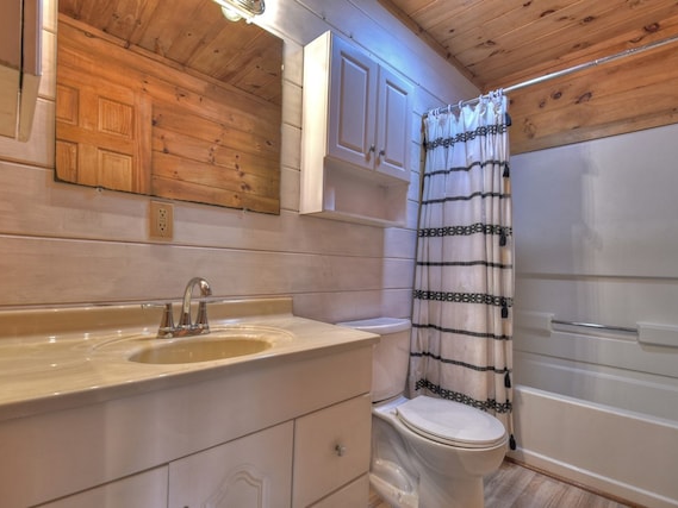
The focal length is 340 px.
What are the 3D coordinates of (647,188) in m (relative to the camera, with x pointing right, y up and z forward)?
(1.78, 0.38, 1.98)

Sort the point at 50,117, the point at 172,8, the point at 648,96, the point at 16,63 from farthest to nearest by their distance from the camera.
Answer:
the point at 648,96
the point at 172,8
the point at 50,117
the point at 16,63

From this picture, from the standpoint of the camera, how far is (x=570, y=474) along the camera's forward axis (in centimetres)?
168

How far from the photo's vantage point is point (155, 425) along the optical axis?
62cm

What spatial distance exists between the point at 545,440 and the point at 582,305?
2.99 feet

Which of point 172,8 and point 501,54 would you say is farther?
point 501,54

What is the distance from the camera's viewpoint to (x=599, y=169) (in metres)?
2.13

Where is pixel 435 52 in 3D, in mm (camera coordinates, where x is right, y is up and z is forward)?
(607, 1273, 2137)

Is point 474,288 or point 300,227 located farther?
point 474,288

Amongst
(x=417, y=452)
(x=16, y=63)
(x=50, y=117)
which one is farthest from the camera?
(x=417, y=452)

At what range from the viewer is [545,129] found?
230cm

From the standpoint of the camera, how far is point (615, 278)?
2075 mm

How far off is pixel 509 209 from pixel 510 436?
1153mm

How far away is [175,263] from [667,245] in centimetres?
251

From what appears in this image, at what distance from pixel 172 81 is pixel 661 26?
2.60m

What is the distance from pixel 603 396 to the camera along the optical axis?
2.08 metres

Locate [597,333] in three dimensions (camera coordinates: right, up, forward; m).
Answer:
(1.60, -0.50, 2.13)

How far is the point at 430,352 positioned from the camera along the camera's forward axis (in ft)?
6.22

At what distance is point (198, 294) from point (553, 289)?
2.24 meters

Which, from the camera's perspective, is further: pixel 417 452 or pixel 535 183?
pixel 535 183

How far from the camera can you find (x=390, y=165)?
63.8 inches

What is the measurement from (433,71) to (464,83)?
427 mm

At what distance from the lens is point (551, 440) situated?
1740 millimetres
